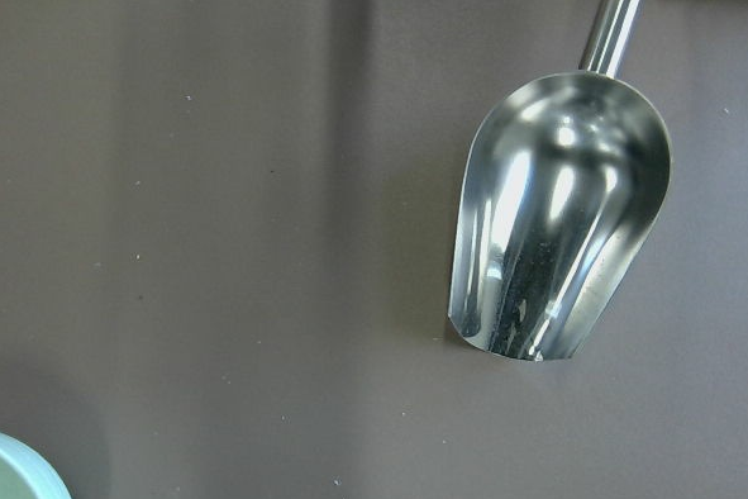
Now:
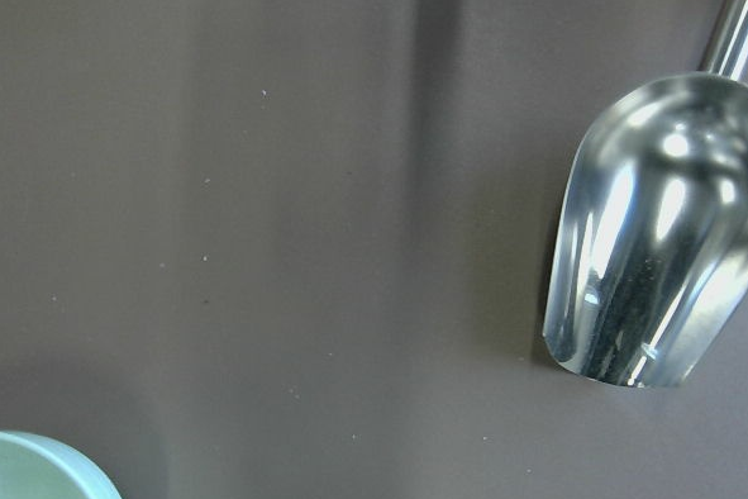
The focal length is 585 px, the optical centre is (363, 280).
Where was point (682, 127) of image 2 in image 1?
[570, 120]
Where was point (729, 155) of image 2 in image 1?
[611, 144]
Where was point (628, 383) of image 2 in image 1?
[529, 356]
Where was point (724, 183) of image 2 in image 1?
[608, 169]
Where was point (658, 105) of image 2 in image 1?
[548, 101]
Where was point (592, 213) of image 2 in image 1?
[490, 199]
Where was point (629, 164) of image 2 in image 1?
[524, 154]
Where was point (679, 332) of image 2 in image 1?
[571, 308]
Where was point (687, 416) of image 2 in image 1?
[587, 385]
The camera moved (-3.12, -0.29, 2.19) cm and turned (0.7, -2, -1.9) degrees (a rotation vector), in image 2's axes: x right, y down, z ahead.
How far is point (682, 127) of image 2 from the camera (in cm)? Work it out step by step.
Match in image 1: (570, 120)
Lens distortion: small
Without the rotation = (570, 120) rotated by (-0.7, 2, 1.9) degrees = (598, 133)
Shift in x = 598 − 682 = -84 px
Pixels from centre = 598 − 363 = 235 px
Depth = (focal length × move right − pixels from centre × move ahead) / shift = (585 × (-3.12) − 235 × 2.19) / (-84) = (-1825.2 − 514.65) / (-84) = -2339.85 / (-84) = 27.9 cm
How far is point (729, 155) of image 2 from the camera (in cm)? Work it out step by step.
Match in image 1: (611, 144)
Lens distortion: small
Without the rotation = (611, 144) rotated by (-0.7, 2, 1.9) degrees = (639, 158)
Shift in x = 639 − 729 = -90 px
Pixels from centre = 639 − 363 = 276 px
Depth = (focal length × move right − pixels from centre × move ahead) / shift = (585 × (-3.12) − 276 × 2.19) / (-90) = (-1825.2 − 604.44) / (-90) = -2429.64 / (-90) = 27.0 cm
